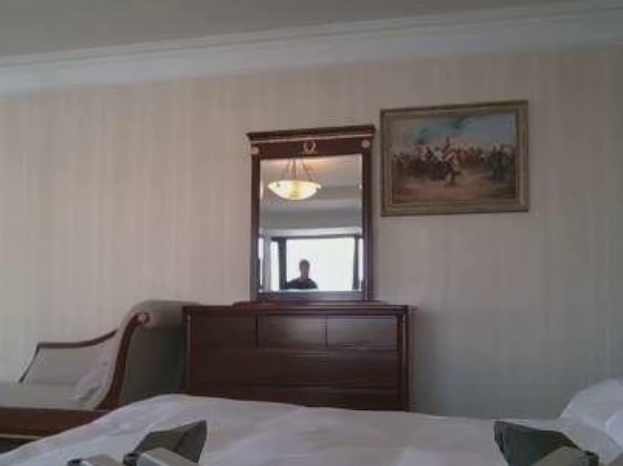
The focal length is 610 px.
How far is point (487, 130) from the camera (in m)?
3.289
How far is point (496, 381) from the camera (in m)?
3.247
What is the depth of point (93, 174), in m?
3.773
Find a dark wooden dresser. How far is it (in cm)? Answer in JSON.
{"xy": [338, 355], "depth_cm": 294.8}
